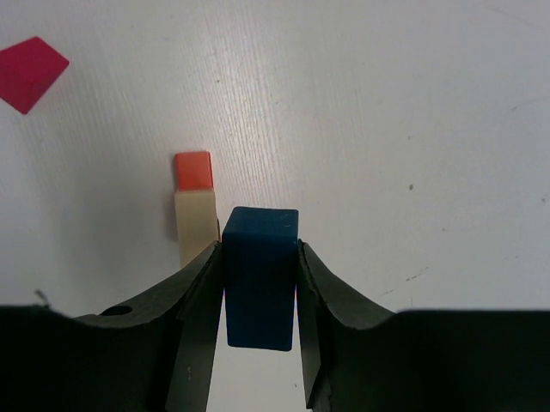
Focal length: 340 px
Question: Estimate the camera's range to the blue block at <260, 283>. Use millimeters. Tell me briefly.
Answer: It's roughly 145 mm from the lens.

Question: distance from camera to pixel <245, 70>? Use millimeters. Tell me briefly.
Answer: I'd say 313 mm.

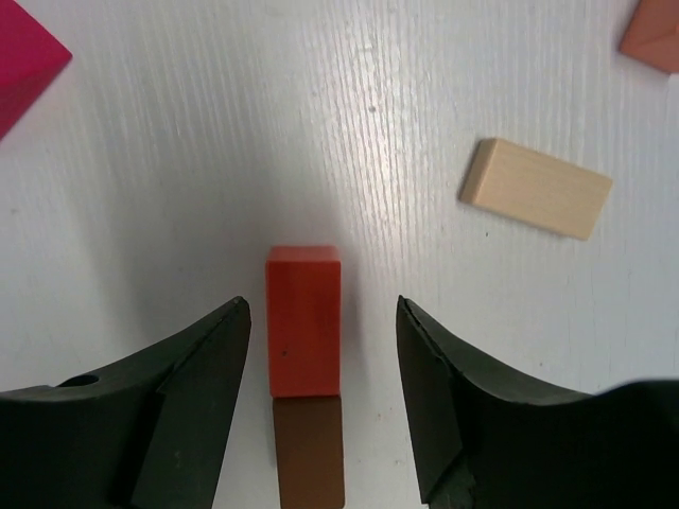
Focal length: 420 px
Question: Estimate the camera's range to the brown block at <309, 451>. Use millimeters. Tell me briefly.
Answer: It's roughly 181 mm from the lens.

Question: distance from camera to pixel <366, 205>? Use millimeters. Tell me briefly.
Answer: I'd say 188 mm.

